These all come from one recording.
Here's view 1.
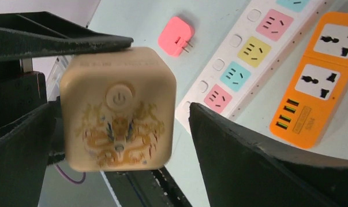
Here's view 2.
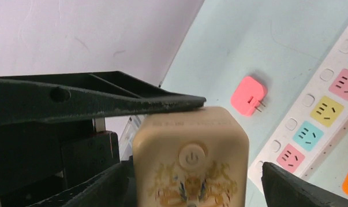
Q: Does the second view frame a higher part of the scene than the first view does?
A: Yes
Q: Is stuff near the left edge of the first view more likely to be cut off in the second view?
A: No
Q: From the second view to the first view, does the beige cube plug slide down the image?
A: No
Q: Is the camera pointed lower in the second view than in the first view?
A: No
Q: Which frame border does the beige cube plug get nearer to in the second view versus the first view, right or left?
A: Right
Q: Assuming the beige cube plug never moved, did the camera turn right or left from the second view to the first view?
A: Right
